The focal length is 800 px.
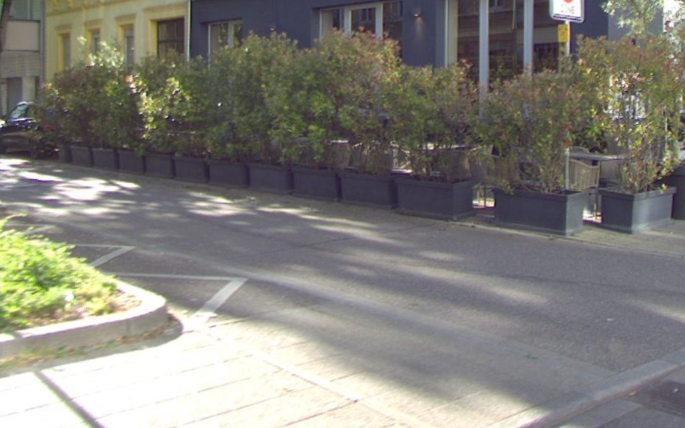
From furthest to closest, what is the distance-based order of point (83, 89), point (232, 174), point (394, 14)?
1. point (394, 14)
2. point (83, 89)
3. point (232, 174)

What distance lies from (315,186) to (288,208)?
130 cm

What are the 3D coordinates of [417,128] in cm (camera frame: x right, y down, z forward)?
(98, -108, 1054)

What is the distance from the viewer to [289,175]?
41.2ft

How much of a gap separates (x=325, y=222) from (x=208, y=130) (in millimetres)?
4654

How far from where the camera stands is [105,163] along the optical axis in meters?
17.1

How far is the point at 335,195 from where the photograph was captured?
461 inches

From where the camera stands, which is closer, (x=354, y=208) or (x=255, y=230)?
(x=255, y=230)

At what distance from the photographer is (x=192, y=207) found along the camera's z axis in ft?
36.2

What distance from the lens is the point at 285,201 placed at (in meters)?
11.4

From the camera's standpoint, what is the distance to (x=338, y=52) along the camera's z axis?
10.6 metres

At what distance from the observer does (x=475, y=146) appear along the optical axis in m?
9.52

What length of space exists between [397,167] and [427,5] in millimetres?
4838

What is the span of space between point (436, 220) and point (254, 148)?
4373mm

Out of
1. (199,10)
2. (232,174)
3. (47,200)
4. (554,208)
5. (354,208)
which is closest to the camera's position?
(554,208)

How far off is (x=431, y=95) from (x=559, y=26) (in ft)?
29.6

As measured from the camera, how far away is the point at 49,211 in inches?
425

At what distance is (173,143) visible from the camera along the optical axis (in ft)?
49.2

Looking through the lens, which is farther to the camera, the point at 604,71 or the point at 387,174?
the point at 387,174

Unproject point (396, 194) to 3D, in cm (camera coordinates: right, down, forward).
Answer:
(72, -26, 1093)

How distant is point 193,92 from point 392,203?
15.9 ft

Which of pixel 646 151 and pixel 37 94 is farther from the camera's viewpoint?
pixel 37 94

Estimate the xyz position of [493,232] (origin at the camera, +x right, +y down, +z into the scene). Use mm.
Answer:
(1654, 183, 8982)
